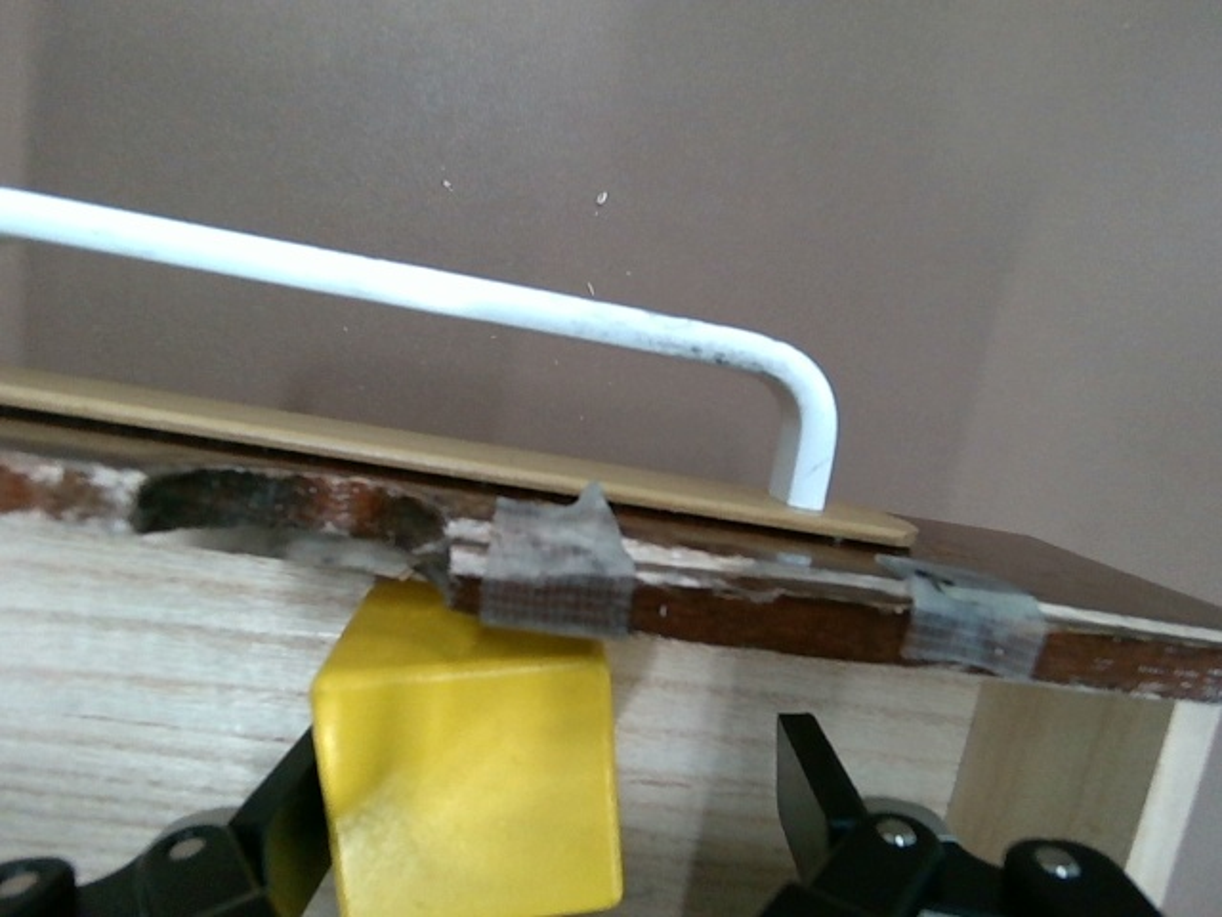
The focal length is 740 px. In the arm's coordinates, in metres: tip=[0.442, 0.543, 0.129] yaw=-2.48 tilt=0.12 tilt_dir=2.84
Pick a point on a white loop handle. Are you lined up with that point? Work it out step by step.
White loop handle: pixel (41, 218)
Spot straight below the gripper: (567, 730)
Gap right in the picture ≈ -0.082 m
Gap up in the picture ≈ 0.107 m
Picture right, in the arm's axes = (cos(yaw), sin(yaw)) = (cos(-2.48), sin(-2.48)) = (-0.789, -0.614)
Picture up, in the arm's axes = (-sin(yaw), cos(yaw)) = (0.614, -0.789)
Move = gap right * picture right + gap up * picture up = -0.082 * (-0.789, -0.614) + 0.107 * (0.614, -0.789) = (0.130, -0.034) m
New position = tip + move = (0.442, 0.543) + (0.130, -0.034) = (0.572, 0.509) m
Distance to move = sqrt(0.130^2 + (-0.034)^2) = 0.134 m
Lined up (within 0.02 m)? 0.134 >= 0.02, so no
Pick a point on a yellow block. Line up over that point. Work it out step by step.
Yellow block: pixel (464, 736)
Spot straight below the gripper: (567, 730)
Gap right in the picture ≈ -0.016 m
Gap up in the picture ≈ 0.027 m
Picture right, in the arm's axes = (cos(yaw), sin(yaw)) = (cos(-2.48), sin(-2.48)) = (-0.789, -0.614)
Picture up, in the arm's axes = (-sin(yaw), cos(yaw)) = (0.614, -0.789)
Move = gap right * picture right + gap up * picture up = -0.016 * (-0.789, -0.614) + 0.027 * (0.614, -0.789) = (0.029, -0.011) m
New position = tip + move = (0.442, 0.543) + (0.029, -0.011) = (0.471, 0.532) m
Distance to move = sqrt(0.029^2 + (-0.011)^2) = 0.031 m
Already lined up (within 0.02 m)? 0.031 >= 0.02, so no
